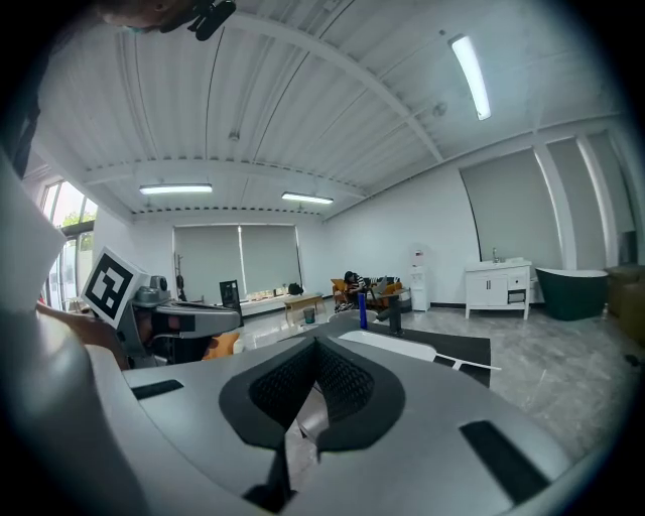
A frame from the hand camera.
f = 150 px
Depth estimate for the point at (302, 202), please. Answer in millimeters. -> 3807 millimeters.
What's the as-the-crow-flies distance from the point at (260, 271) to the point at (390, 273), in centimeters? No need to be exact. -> Around 329 centimeters.
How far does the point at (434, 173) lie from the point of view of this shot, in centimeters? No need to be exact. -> I'd say 225 centimeters.
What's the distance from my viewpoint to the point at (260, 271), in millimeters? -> I'd say 3934 millimeters.
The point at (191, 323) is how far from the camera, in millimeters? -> Somewhere near 136 millimeters.
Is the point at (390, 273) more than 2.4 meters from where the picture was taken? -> yes
